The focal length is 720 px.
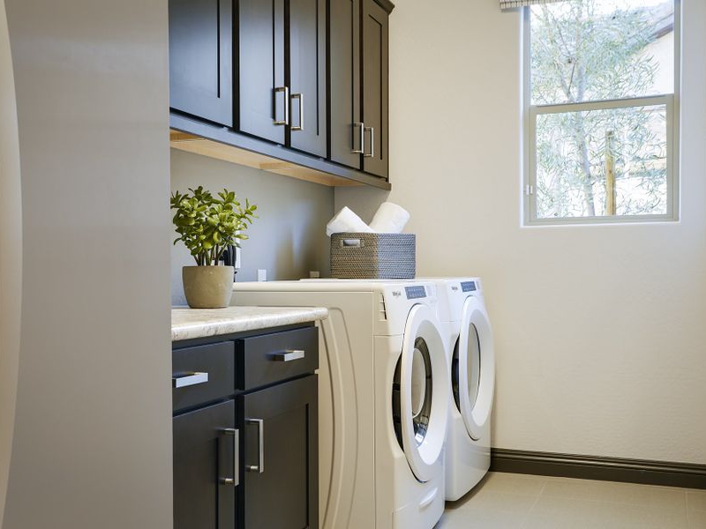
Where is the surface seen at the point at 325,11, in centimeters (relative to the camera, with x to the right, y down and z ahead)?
(-12, -109, 311)

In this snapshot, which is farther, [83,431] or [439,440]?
[439,440]

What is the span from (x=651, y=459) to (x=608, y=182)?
1.38m

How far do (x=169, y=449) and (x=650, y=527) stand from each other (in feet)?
7.97

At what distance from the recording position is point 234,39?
2372 millimetres

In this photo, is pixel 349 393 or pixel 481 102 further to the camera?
pixel 481 102

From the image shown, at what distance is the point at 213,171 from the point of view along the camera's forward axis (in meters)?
2.92

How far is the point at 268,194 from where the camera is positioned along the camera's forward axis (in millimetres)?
3381

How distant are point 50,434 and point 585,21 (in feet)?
11.7

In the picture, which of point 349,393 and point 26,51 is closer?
point 26,51

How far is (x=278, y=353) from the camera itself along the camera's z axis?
7.00ft

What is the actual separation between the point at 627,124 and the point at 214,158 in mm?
2098

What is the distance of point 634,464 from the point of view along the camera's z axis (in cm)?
355

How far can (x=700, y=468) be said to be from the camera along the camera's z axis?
345cm

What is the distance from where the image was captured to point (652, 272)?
11.6 ft

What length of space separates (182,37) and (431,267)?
7.12 ft

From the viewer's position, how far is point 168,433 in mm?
1180

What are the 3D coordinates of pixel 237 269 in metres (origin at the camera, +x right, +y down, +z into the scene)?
(-0.49, 0.02, 3.09)

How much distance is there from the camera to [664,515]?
121 inches

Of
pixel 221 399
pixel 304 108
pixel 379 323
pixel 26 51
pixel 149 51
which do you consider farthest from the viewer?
pixel 304 108

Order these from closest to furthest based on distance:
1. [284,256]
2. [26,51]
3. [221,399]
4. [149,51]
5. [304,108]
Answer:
[26,51] < [149,51] < [221,399] < [304,108] < [284,256]

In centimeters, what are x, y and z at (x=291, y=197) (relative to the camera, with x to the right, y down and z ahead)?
(-31, -33, 361)

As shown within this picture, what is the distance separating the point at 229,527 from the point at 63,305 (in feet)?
3.56
